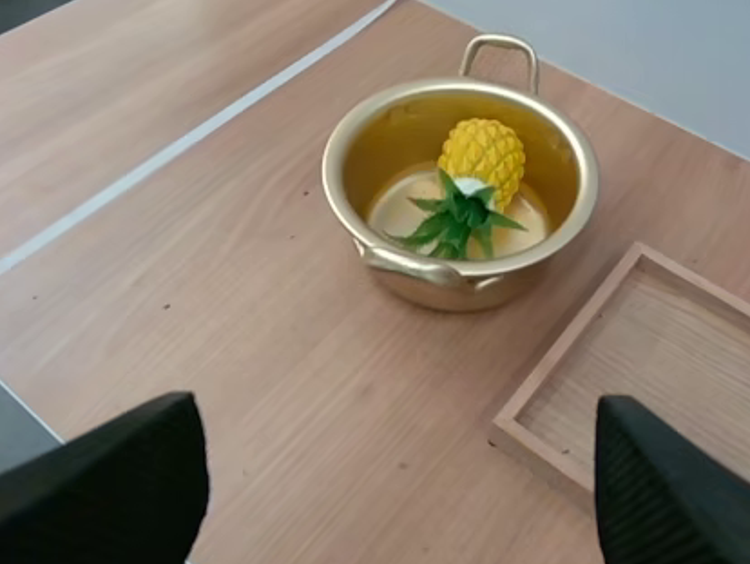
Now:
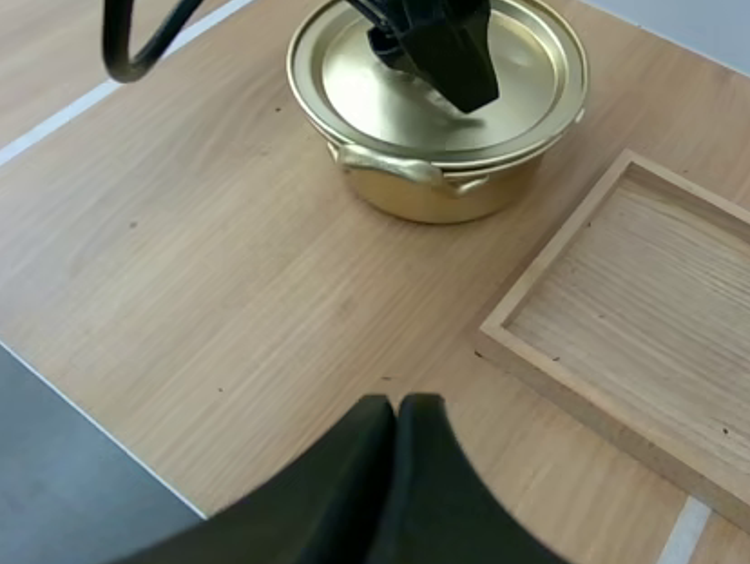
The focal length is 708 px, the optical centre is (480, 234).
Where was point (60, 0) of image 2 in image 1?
[104, 81]
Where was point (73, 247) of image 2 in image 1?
[110, 328]
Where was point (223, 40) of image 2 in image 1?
[255, 123]
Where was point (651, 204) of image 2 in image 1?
[660, 295]
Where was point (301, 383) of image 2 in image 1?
[322, 469]
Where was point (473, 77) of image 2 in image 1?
moved
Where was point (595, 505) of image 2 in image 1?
out of view
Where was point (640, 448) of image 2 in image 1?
hidden
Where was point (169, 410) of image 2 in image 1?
hidden
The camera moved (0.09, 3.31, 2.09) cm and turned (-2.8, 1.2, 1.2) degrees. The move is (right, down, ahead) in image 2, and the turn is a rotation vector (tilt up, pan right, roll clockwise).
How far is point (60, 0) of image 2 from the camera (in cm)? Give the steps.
Match in image 1: (104, 81)
Lens distortion: small
Without the rotation = (104, 81) rotated by (2.8, -1.2, -1.2) degrees = (77, 51)
Disparity in y = 51 - 0 = 51 px
Pixels from centre = 51 - 234 = -183 px
Depth = (focal length · move down - pixels from centre · move ahead) / disparity = (708 · 3.31 - (-183) · 2.09) / 51 = (2343.48 - (-382.47)) / 51 = 2725.95 / 51 = 53.4 cm
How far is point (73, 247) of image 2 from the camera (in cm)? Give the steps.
Match in image 1: (110, 328)
Lens distortion: small
Without the rotation = (110, 328) rotated by (2.8, -1.2, -1.2) degrees = (95, 302)
Disparity in y = 302 - 247 = 55 px
Pixels from centre = 302 - 234 = 68 px
Depth = (focal length · move down - pixels from centre · move ahead) / disparity = (708 · 3.31 - 68 · 2.09) / 55 = (2343.48 - 142.12) / 55 = 2201.36 / 55 = 40.0 cm
